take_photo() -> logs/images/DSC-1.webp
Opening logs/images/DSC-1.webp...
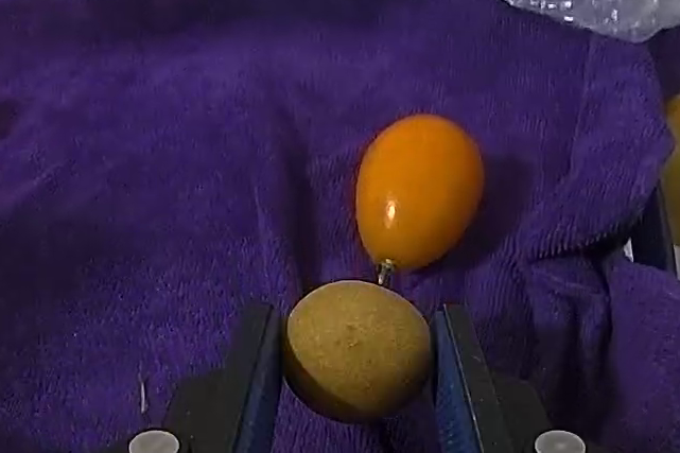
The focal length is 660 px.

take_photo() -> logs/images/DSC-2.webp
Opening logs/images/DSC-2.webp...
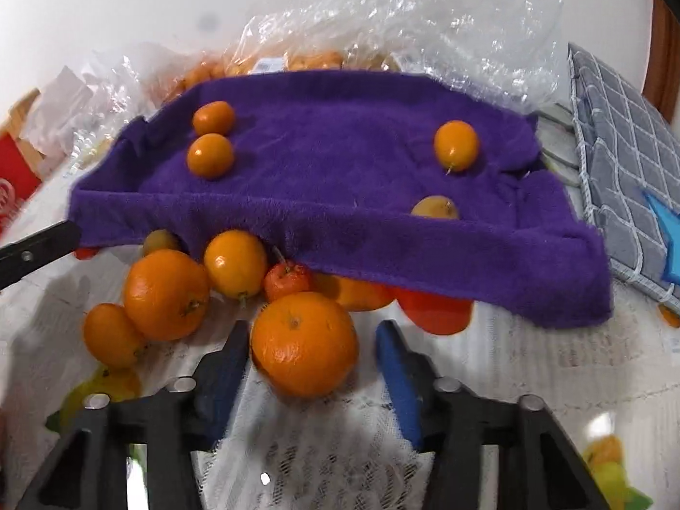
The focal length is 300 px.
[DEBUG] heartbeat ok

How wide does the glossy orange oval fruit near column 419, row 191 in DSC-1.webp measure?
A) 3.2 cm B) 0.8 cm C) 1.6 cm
A
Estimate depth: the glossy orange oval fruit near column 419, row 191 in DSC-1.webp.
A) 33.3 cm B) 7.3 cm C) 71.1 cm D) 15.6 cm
D
